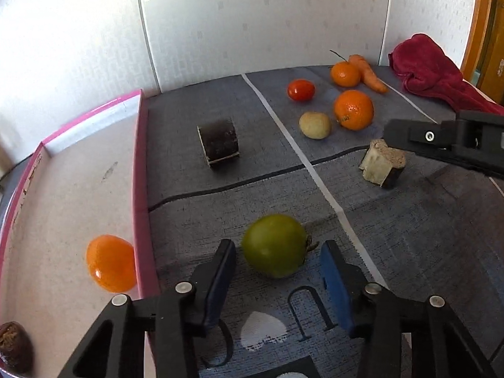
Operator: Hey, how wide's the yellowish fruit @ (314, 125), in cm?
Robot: approximately 2.9 centimeters
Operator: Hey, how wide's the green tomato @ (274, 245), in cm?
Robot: approximately 3.3 centimeters
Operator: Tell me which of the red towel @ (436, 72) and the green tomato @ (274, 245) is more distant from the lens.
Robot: the red towel
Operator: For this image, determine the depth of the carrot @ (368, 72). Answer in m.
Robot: approximately 0.270 meters
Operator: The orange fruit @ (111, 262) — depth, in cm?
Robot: approximately 8.9 centimeters
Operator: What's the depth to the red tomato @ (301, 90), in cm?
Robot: approximately 22.8 centimeters
